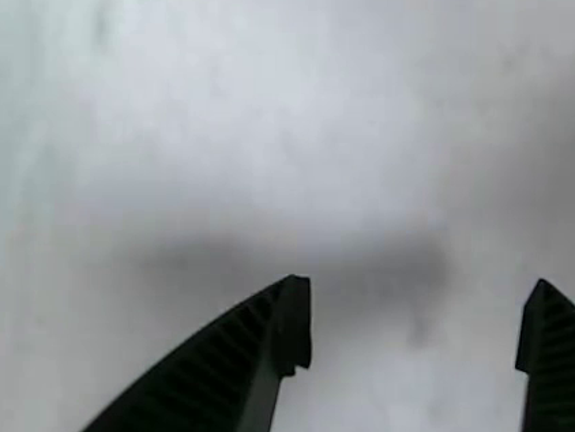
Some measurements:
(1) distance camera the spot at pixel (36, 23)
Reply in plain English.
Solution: The camera is 0.174 m from the spot at pixel (36, 23).
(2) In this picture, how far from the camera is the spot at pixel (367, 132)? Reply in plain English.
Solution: 0.157 m.
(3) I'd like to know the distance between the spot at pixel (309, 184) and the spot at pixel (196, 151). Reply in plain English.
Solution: Roughly 0.031 m.
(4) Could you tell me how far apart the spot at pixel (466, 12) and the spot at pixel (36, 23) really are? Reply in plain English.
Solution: approx 0.116 m
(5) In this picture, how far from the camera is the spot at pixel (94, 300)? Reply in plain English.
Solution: 0.158 m.
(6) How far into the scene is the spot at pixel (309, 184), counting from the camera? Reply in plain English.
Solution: The spot at pixel (309, 184) sits about 0.157 m away.
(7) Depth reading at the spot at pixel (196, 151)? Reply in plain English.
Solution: It's 0.162 m away.
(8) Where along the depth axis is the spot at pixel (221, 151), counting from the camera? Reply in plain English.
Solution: Approximately 0.161 m.
